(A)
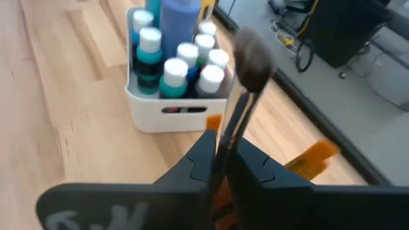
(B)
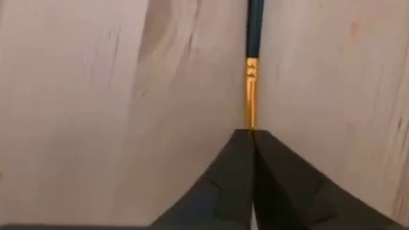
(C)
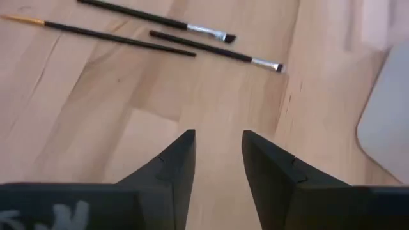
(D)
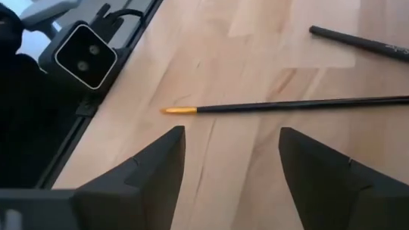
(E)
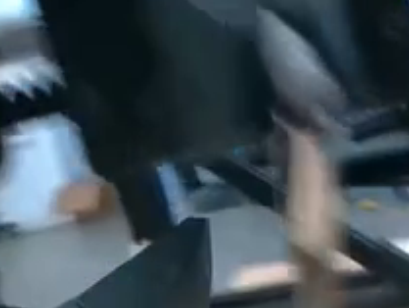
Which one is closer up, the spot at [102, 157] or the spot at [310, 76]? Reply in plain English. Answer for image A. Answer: Between the spot at [102, 157] and the spot at [310, 76], the lens is nearest to the spot at [102, 157].
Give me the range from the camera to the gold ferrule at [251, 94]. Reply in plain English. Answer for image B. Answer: The gold ferrule at [251, 94] lies at roughly 10.8cm from the camera.
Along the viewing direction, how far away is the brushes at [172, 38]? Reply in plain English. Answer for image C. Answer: The brushes at [172, 38] sits 19.9cm from the camera.
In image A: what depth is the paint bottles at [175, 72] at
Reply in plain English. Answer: Looking through the camera, the paint bottles at [175, 72] is about 23.2cm away.
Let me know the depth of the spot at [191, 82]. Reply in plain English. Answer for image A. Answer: The z-distance from the camera to the spot at [191, 82] is 26.7cm.
